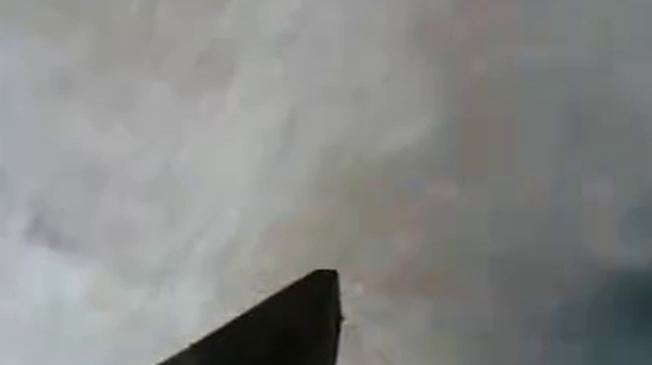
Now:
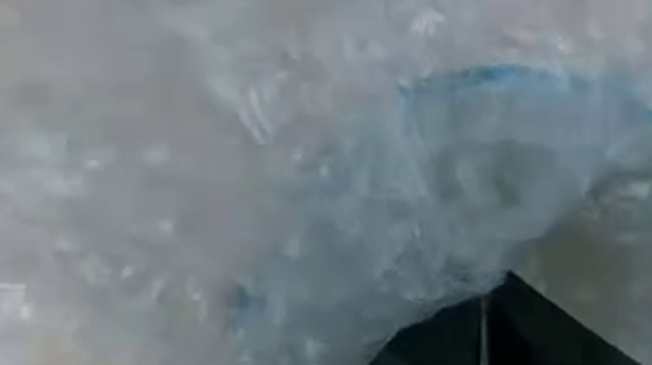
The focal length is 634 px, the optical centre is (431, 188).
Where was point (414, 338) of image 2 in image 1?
on the gripper
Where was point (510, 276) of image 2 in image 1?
on the gripper
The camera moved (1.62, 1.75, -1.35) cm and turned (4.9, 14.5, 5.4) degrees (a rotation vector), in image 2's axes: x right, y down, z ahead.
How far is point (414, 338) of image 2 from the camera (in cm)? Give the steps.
In image 1: it moves with the camera, so can't triangulate
Depth: about 7.8 cm
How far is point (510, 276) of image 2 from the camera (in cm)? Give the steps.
In image 1: it moves with the camera, so can't triangulate
Depth: about 10.3 cm
